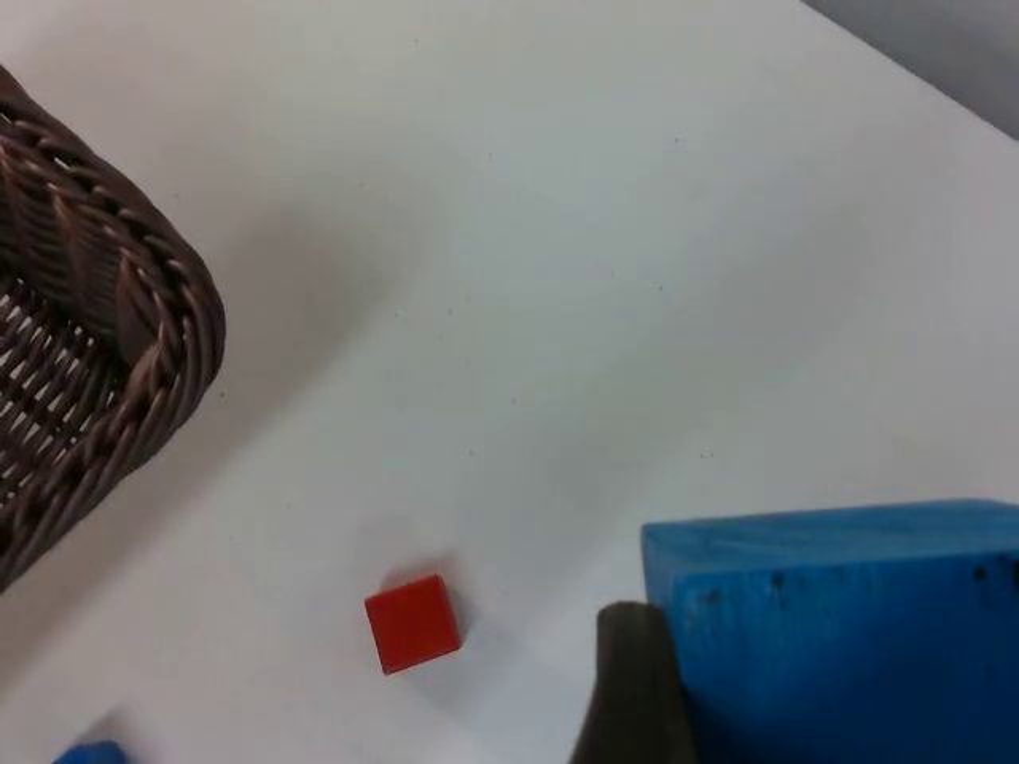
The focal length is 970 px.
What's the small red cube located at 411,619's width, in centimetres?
About 3.0 cm.
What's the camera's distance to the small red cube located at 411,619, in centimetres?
About 36.2 cm.
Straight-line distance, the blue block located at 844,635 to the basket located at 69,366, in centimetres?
About 37.9 cm.
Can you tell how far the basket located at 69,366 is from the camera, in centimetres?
About 40.7 cm.
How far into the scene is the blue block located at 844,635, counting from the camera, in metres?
About 0.098 m.
